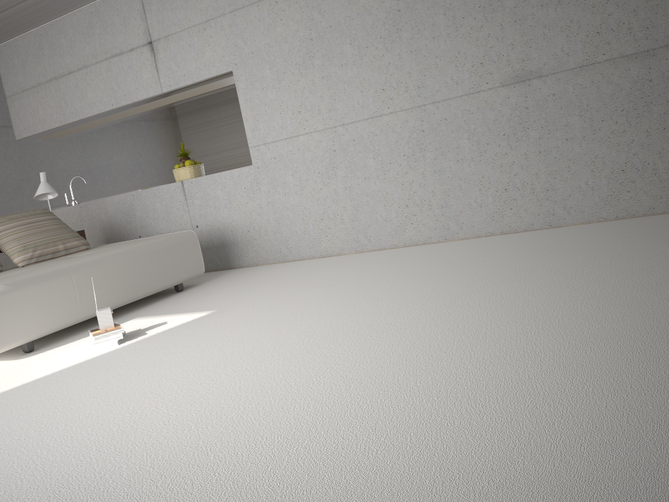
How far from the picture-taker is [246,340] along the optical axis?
345cm

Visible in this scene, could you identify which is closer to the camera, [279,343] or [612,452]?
[612,452]

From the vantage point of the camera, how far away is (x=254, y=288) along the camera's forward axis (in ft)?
16.7

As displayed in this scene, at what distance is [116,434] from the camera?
244cm

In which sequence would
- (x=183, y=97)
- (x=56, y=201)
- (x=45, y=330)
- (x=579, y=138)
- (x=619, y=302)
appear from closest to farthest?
(x=619, y=302) → (x=45, y=330) → (x=579, y=138) → (x=183, y=97) → (x=56, y=201)

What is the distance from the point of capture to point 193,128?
11507 mm

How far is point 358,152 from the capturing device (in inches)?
221

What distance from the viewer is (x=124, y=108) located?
22.8ft

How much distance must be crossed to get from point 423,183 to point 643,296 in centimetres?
280

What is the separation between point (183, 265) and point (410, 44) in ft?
9.17

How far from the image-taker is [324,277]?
16.1 feet

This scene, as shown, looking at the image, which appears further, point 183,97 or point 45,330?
point 183,97

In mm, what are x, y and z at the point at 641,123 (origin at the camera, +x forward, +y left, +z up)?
(4526, -2243, 934)

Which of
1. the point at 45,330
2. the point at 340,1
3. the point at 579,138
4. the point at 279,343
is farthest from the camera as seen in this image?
the point at 340,1

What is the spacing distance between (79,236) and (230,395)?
417 centimetres

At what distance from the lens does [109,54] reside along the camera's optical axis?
22.0 ft

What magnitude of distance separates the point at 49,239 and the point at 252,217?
75.6 inches

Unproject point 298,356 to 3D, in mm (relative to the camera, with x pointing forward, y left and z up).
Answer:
(2963, 167, -490)

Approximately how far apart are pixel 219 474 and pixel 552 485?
0.96 meters

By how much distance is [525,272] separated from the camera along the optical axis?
3.66 m

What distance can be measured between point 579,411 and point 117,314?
419cm

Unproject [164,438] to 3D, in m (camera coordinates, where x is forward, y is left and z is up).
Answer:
(2.31, 0.61, -0.67)

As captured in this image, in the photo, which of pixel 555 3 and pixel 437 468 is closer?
pixel 437 468
